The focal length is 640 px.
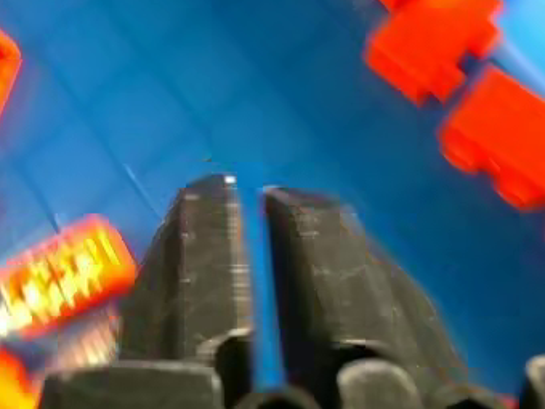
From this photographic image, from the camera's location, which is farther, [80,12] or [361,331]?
[80,12]

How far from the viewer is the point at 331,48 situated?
185 mm

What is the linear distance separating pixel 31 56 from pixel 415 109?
0.115 meters

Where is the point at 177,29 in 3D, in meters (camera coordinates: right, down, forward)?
(-0.029, -0.052, 0.186)

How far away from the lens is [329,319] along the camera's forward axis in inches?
2.75

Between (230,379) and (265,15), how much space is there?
142 mm

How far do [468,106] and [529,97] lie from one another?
0.052ft

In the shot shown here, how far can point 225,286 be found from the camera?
0.226 ft

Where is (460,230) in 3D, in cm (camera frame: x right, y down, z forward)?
(5.0, 0.7, 17.4)

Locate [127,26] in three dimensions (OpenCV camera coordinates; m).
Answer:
(-0.044, -0.054, 0.186)

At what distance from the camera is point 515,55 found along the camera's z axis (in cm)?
18.2

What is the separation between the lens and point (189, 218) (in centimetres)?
8.0

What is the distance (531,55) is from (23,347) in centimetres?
16.2

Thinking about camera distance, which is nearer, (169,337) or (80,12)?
(169,337)

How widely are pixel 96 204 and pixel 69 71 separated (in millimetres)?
42

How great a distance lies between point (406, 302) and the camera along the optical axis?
7.3cm

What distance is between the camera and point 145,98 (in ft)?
0.600

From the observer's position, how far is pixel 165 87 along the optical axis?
0.183 meters

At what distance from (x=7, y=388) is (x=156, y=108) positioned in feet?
0.283

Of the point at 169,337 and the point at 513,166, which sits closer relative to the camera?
the point at 169,337

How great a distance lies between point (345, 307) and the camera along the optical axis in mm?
71
